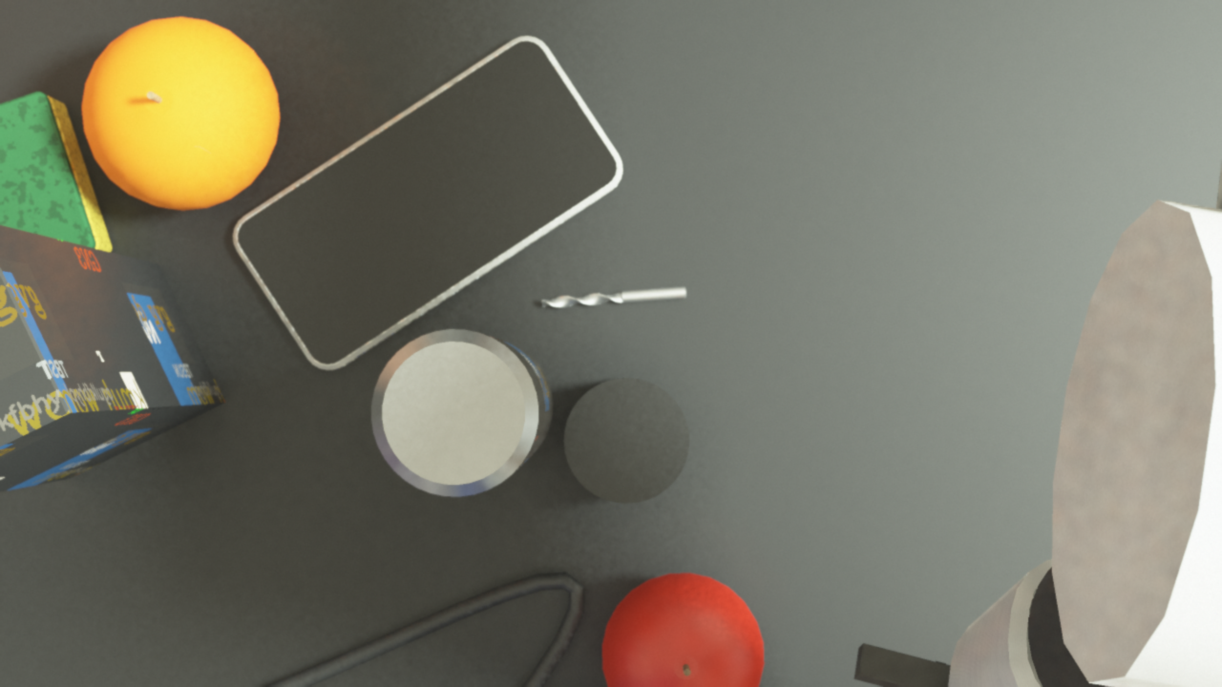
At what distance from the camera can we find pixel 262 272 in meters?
0.654

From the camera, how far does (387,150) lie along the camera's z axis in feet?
2.150

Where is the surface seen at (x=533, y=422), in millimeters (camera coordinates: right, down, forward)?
(-25, 25, 530)

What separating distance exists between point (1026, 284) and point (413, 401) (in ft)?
0.872

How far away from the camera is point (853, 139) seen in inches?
26.12

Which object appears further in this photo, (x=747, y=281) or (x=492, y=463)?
(x=747, y=281)

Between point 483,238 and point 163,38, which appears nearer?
point 163,38

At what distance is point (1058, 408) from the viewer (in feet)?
2.169

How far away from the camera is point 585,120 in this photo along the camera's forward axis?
655mm

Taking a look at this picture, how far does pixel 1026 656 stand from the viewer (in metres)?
0.445

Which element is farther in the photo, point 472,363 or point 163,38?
point 163,38

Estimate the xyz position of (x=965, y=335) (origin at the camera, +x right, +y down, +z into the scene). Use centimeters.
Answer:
(14.0, -0.3, 66.2)

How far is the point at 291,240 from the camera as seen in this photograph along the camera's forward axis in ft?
2.148

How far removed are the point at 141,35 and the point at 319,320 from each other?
0.125 meters

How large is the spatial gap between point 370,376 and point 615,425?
107 mm

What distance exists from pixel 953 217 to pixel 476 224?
7.38 inches

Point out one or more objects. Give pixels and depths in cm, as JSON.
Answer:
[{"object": "can", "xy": [460, 411], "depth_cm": 52.7}, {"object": "phone", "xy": [428, 203], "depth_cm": 65.5}]

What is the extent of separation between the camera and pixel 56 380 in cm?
47.4
